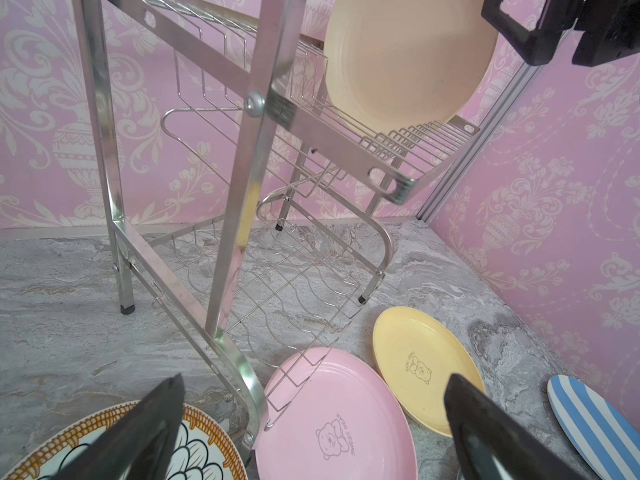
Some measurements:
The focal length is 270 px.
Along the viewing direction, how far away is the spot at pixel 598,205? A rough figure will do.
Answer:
Around 61 centimeters
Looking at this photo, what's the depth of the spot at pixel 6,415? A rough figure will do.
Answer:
Around 25 centimeters
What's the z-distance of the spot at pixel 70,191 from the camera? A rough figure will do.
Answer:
Around 40 centimeters
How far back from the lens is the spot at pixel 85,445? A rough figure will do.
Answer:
Around 24 centimeters
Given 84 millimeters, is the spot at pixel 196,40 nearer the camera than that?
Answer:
No
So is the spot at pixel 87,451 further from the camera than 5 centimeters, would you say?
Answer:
Yes
